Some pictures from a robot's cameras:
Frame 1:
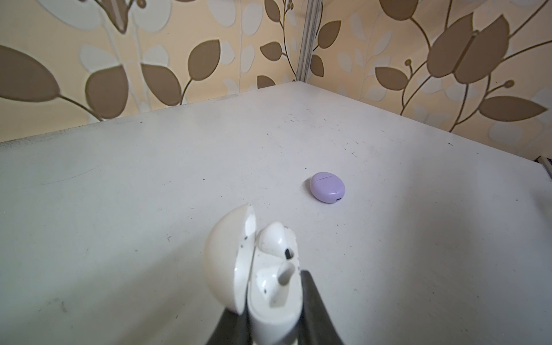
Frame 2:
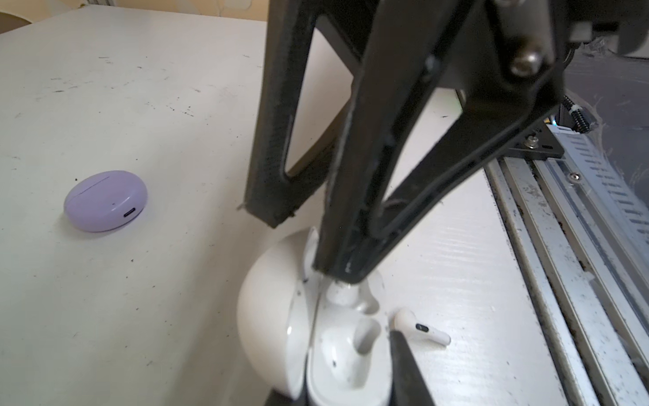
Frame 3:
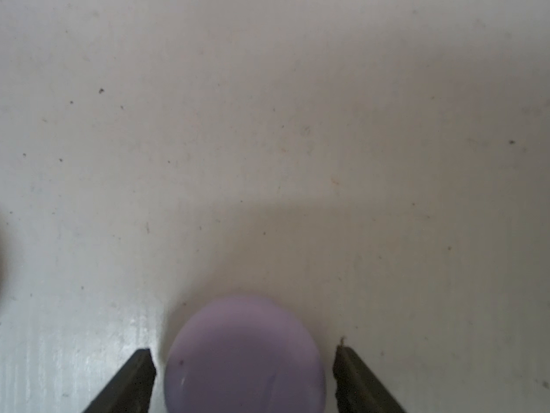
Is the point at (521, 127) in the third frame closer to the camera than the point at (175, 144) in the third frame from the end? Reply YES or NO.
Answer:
YES.
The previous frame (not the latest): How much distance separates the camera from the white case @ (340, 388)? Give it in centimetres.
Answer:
6.9
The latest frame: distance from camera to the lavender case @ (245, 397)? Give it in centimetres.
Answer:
8.2
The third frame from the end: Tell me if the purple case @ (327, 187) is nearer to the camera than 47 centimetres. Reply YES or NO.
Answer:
YES.
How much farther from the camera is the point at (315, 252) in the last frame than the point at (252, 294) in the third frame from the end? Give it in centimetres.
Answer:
4.3
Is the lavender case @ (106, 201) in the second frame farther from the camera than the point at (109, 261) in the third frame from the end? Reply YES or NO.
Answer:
YES.
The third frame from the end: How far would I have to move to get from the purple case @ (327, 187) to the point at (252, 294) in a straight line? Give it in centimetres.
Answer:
21.2
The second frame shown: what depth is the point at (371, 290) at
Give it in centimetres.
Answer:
8.4
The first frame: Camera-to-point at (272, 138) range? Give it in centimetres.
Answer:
39.0
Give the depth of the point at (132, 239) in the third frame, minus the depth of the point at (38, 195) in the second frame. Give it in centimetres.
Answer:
-15.5
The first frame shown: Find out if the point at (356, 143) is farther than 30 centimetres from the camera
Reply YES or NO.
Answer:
YES.
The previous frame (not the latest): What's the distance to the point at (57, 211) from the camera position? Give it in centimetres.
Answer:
24.6
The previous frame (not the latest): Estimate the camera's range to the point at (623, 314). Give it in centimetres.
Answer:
18.0
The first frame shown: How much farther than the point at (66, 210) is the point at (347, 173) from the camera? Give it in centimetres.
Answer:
11.2
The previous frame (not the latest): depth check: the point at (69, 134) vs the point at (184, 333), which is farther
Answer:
point at (69, 134)
